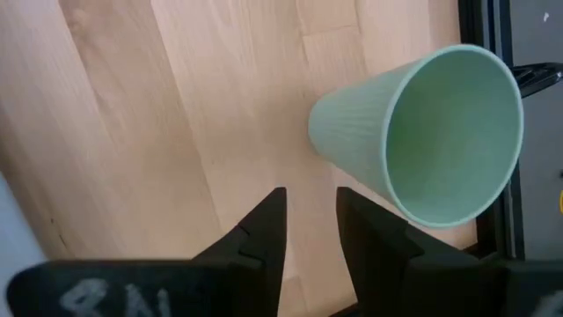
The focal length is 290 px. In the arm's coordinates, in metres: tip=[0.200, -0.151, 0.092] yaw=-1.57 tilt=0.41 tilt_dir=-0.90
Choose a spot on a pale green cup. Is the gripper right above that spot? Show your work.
Pale green cup: pixel (376, 129)
Going straight down, the gripper lands at: (249, 167)
Offset right in the picture ≈ 0.031 m
Offset up in the picture ≈ 0.030 m
Picture right, in the arm's axes = (cos(yaw), sin(yaw)) = (cos(-1.57), sin(-1.57)) = (0.001, -1.000)
Picture up, in the arm's axes = (-sin(yaw), cos(yaw)) = (1.000, 0.001)
Move = offset right × picture right + offset up × picture up = 0.031 × (0.001, -1.000) + 0.030 × (1.000, 0.001) = (0.030, -0.031) m
Target = tip + move = (0.200, -0.151) + (0.030, -0.031) = (0.230, -0.182) m
Distance to move = √(0.030² + (-0.031)²) = 0.043 m
Lined up (within 0.02 m)? 0.043 ≥ 0.02, so no
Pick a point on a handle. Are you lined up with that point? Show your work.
Handle: pixel (537, 76)
Going straight down, the gripper lands at: (249, 167)
Offset right in the picture ≈ 0.239 m
Offset up in the picture ≈ 0.074 m
Picture right, in the arm's axes = (cos(yaw), sin(yaw)) = (cos(-1.57), sin(-1.57)) = (0.001, -1.000)
Picture up, in the arm's axes = (-sin(yaw), cos(yaw)) = (1.000, 0.001)
Move = offset right × picture right + offset up × picture up = 0.239 × (0.001, -1.000) + 0.074 × (1.000, 0.001) = (0.074, -0.239) m
Target = tip + move = (0.200, -0.151) + (0.074, -0.239) = (0.274, -0.390) m
Distance to move = √(0.074² + (-0.239)²) = 0.250 m
Lined up (within 0.02 m)? 0.250 ≥ 0.02, so no
